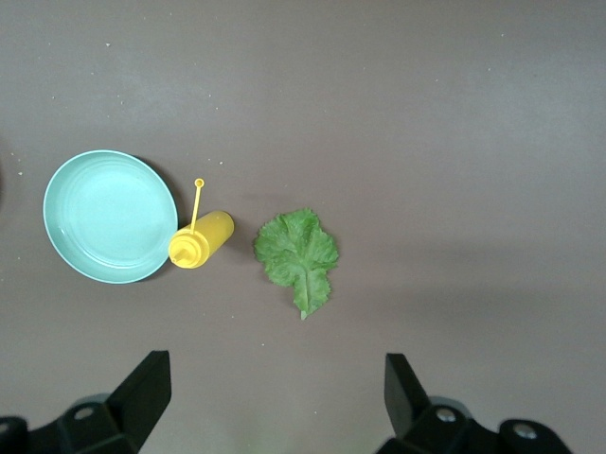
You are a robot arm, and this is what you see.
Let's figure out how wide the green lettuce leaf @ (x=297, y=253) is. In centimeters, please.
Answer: 11.0 cm
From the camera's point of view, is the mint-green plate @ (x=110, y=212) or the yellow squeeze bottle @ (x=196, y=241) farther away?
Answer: the mint-green plate
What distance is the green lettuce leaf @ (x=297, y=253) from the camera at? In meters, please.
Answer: 0.550 m
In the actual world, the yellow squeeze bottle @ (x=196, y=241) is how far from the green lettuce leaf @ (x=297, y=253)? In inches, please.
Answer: 7.1 in
